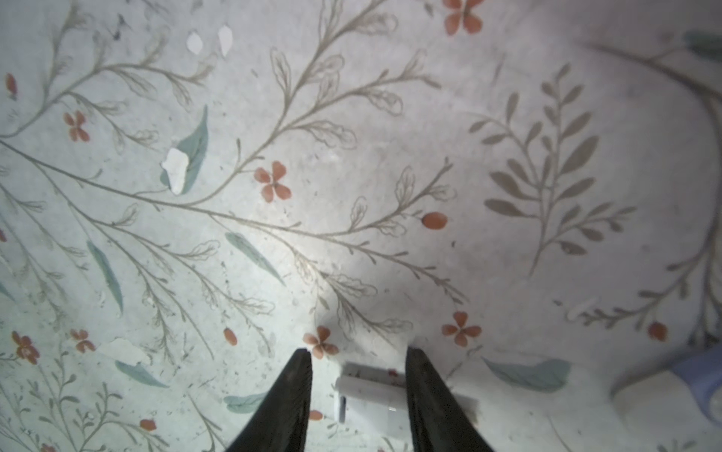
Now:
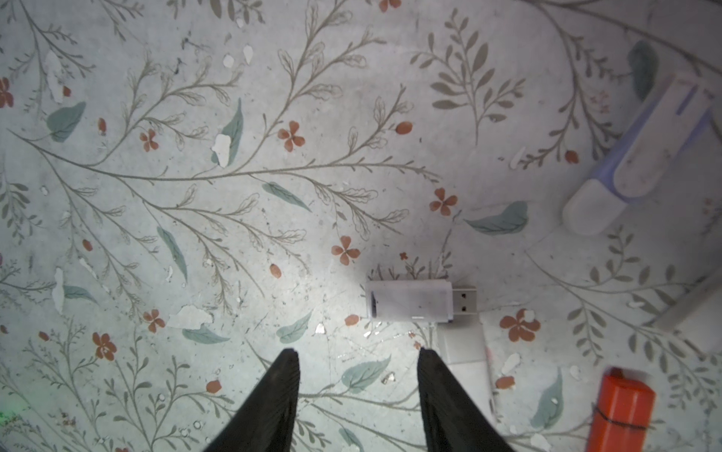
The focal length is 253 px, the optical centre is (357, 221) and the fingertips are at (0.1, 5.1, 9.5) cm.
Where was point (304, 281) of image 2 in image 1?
[264, 358]
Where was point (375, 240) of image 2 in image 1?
[361, 344]
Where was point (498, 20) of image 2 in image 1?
[630, 105]
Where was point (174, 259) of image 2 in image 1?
[107, 284]
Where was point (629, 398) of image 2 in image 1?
out of view
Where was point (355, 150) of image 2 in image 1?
[358, 229]
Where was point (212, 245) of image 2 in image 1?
[155, 283]
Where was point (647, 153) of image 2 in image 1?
out of view
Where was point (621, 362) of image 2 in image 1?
out of view
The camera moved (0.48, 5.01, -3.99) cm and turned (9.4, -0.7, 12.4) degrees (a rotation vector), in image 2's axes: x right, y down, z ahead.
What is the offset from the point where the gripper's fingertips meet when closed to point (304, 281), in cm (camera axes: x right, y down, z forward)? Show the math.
Match in image 1: (264, 358)
Lens distortion: small
Corrected for the turn = (264, 358) rotated by (-9.4, 0.7, -12.4) degrees = (297, 436)
Shift in y = 436 - 281 = 155 px
Pixels from centre = 436 - 221 = 215 px
Depth = (focal length * move down - pixels from centre * move ahead) / shift = (253 * 5.01 - 215 * (-3.99)) / 155 = (1267.53 - (-857.85)) / 155 = 2125.38 / 155 = 13.7 cm
Right of the camera ~ -2.9 cm
Down from the camera ~ 3.0 cm
Offset = (right, down, depth) - fingertips = (-2.9, 3.0, 13.7) - (0.1, 5.1, 9.5) = (-3.0, -2.1, 4.2) cm
If I closed now, would that point be between the fingertips? no
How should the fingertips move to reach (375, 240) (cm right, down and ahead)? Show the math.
Match in image 1: (361, 344)
Lens distortion: small
Corrected for the turn = (361, 344) rotated by (-9.4, 0.7, -12.4) degrees = (398, 395)
Shift in y = 395 - 240 = 155 px
Pixels from centre = 395 - 221 = 174 px
Depth = (focal length * move down - pixels from centre * move ahead) / shift = (253 * 5.01 - 174 * (-3.99)) / 155 = (1267.53 - (-694.26)) / 155 = 1961.79 / 155 = 12.7 cm
Right of the camera = (x - centre x) * depth / focal length = (375 - 357) * 12.7 / 253 = 0.9 cm
Down from the camera = (y - centre y) * depth / focal length = (240 - 221) * 12.7 / 253 = 1.0 cm
Offset = (right, down, depth) - fingertips = (0.9, 1.0, 12.7) - (0.1, 5.1, 9.5) = (0.8, -4.1, 3.2) cm
If I closed now, would that point be between the fingertips? no
